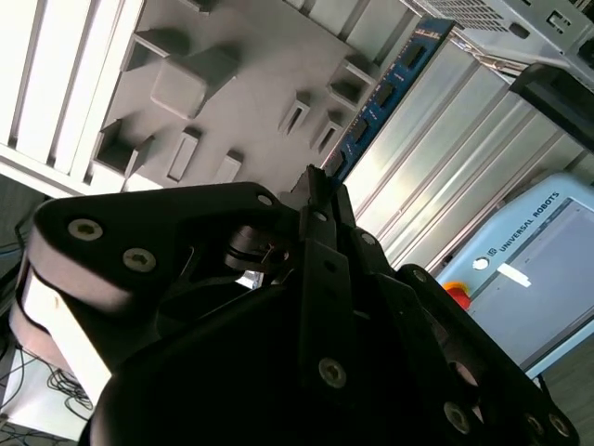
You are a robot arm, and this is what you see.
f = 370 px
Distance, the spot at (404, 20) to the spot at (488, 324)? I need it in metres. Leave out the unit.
0.366
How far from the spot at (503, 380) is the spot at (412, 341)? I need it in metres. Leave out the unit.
0.032
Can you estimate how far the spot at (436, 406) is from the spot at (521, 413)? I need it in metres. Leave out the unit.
0.032
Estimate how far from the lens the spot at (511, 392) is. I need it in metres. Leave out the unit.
0.091
